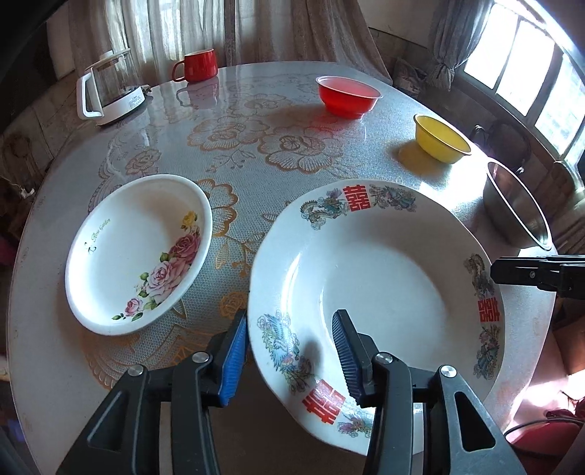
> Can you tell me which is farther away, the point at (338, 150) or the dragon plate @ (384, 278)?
That's the point at (338, 150).
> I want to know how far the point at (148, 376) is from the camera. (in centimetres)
Maybe 6.2 centimetres.
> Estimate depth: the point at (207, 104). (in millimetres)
It's about 326 millimetres away.
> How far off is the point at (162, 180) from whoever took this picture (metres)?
Somewhere near 0.179 metres.
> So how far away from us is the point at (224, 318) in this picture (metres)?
0.149 metres, roughly.
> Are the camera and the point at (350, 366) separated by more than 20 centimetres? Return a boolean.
False
